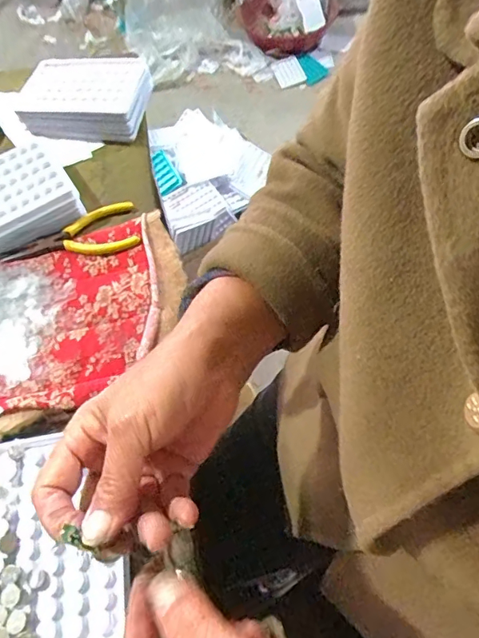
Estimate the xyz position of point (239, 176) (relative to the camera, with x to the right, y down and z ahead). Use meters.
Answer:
(0.000, -0.297, 0.966)

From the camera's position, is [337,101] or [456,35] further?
[337,101]

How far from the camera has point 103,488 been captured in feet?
0.79

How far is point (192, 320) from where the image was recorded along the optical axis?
279mm

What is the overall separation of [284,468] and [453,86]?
13.84 inches

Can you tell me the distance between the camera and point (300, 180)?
13.13 inches

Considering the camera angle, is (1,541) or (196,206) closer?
(1,541)

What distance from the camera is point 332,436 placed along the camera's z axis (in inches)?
14.96

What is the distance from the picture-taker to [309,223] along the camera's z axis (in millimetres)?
313

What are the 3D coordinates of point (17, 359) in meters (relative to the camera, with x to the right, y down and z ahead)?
(-0.177, 0.032, 0.380)

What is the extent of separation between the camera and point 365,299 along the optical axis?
211mm

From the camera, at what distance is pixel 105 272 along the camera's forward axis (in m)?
0.41

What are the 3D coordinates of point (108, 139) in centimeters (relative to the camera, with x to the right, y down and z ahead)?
(-14.1, -19.3, 50.0)

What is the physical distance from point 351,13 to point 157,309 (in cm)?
167.6

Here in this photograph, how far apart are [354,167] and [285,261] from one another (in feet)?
0.33

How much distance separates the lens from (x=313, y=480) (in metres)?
0.38

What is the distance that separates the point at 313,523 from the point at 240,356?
168 mm

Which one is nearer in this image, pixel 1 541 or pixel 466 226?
pixel 466 226

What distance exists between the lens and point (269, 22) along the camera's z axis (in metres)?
1.63

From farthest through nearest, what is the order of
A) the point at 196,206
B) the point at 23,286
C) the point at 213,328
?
the point at 196,206, the point at 23,286, the point at 213,328

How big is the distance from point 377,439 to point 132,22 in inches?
71.46

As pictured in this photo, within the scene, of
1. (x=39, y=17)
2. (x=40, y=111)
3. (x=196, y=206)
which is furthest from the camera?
(x=39, y=17)
